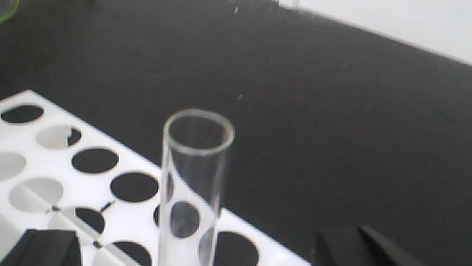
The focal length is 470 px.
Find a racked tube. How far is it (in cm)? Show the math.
Pixel: (198, 136)
Endpoints: (159, 221), (215, 225)
Span in pixels = √((215 − 159)² + (225 − 221)²) = 56 px
True span ≈ 1.7 cm
Distance from the camera = focal length × true span / span in pixels = 470 × 1.7 / 56 = 14.3 cm
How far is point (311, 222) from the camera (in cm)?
35.1
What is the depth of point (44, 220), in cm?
20.2
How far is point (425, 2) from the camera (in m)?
0.597
